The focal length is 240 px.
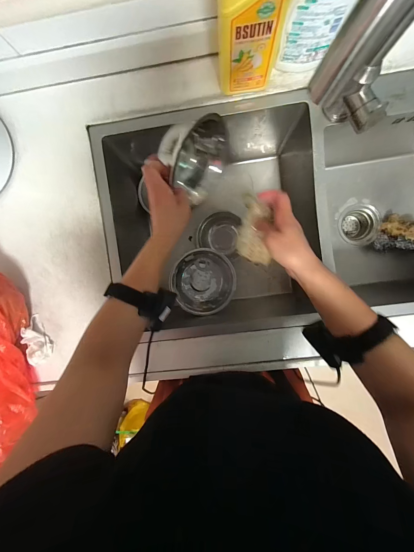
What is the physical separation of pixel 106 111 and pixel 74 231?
23.7 cm

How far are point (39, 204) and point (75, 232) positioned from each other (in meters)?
0.090

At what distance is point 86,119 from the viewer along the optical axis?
466mm

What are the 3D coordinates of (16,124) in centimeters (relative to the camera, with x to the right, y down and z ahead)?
(-37.5, -29.7, 47.8)

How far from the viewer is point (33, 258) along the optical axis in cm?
48.9

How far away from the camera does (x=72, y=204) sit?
477mm

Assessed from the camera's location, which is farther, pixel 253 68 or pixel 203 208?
pixel 203 208

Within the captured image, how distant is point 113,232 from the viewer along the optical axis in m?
0.480

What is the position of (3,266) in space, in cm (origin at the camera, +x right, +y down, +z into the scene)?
(-41.8, -1.9, 50.0)

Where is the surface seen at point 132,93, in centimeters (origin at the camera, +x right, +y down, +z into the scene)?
(-14.1, -34.6, 46.0)

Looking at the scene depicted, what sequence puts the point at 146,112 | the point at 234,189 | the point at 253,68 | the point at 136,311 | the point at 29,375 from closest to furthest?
1. the point at 136,311
2. the point at 253,68
3. the point at 146,112
4. the point at 29,375
5. the point at 234,189

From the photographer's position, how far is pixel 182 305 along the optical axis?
0.538 metres

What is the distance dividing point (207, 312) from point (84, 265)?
0.913ft

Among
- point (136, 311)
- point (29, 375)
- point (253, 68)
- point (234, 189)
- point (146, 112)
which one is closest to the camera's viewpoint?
point (136, 311)

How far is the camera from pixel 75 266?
0.486 meters

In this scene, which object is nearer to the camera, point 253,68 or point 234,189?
point 253,68

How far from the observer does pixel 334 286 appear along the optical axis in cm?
30.4

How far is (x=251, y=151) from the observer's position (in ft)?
2.128

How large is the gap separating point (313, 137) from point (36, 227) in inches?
22.01

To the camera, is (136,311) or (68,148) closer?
(136,311)

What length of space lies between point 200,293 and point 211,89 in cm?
42.0

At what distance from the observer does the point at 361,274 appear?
0.662 metres

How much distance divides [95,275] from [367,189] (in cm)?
70.0
